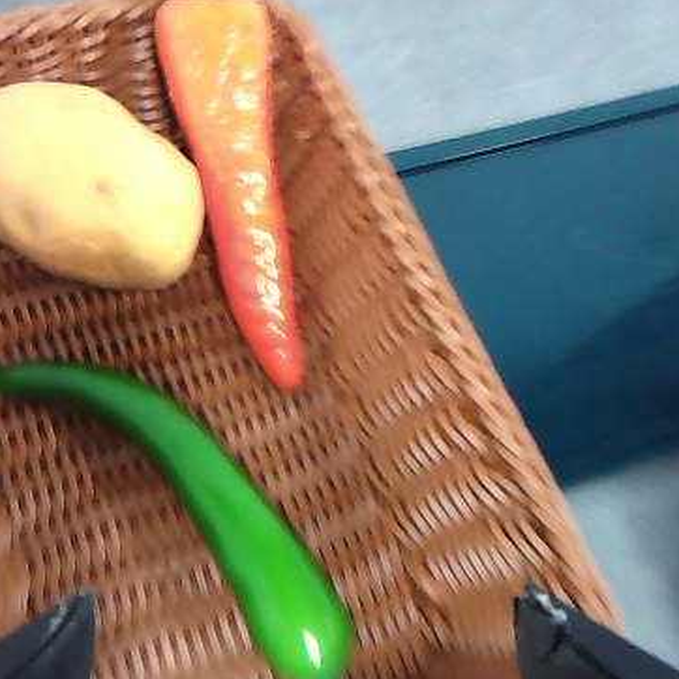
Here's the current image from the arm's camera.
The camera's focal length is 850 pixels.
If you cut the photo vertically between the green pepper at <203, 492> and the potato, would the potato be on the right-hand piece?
no

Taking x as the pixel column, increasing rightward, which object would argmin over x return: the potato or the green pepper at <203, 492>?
the potato

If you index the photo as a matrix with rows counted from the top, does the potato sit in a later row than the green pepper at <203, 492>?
no

